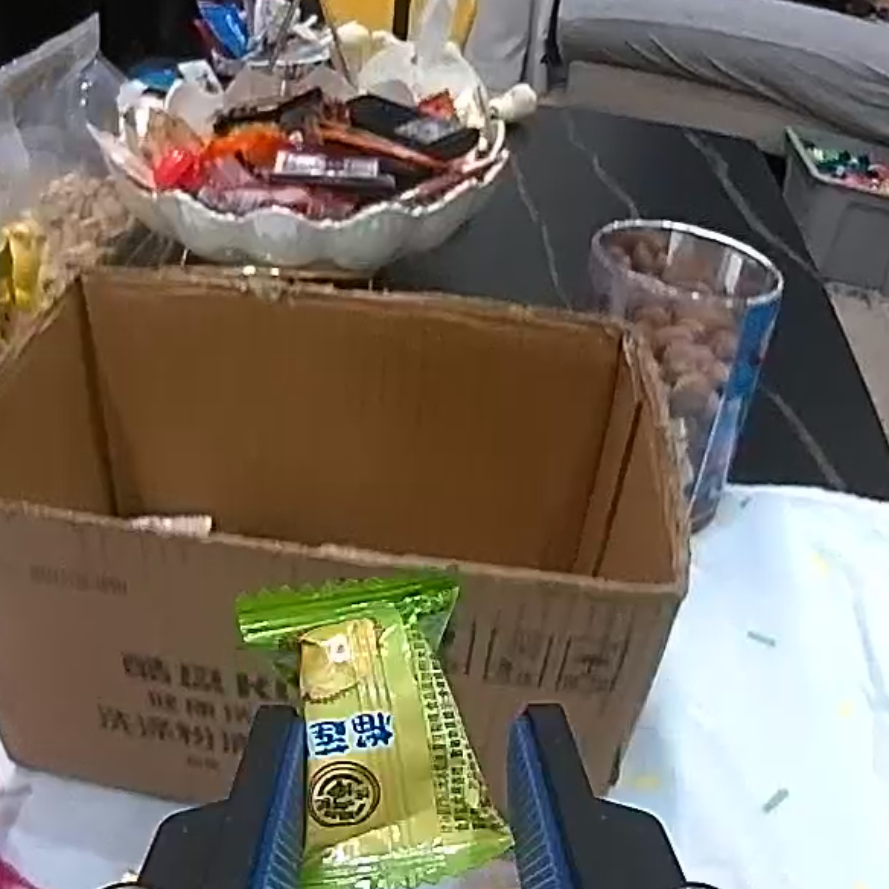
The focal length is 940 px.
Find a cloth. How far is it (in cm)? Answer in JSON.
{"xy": [821, 748], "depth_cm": 37.8}
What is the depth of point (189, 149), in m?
0.57
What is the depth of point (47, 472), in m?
0.36
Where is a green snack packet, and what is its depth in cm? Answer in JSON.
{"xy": [398, 796], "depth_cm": 11.5}
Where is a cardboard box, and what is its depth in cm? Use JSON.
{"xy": [347, 431], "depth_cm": 39.6}
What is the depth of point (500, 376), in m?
0.37
